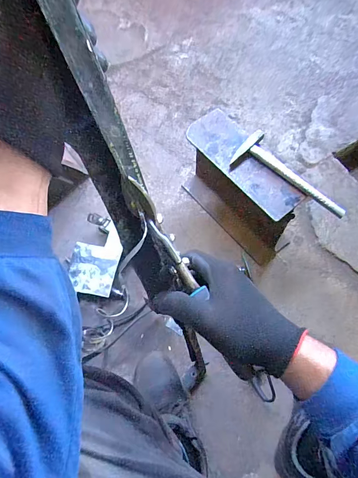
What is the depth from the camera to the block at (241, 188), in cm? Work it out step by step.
Edge pixels: (186, 131), (284, 230)
True span parallel to the image plane ≈ 37.4 cm
Apparent span = √((284 - 186)² + (230 - 131)²) = 139 px
Focal length ≈ 310 px
Distance = focal length · true span / apparent span = 310 · 37.4 / 139 = 83.4 cm
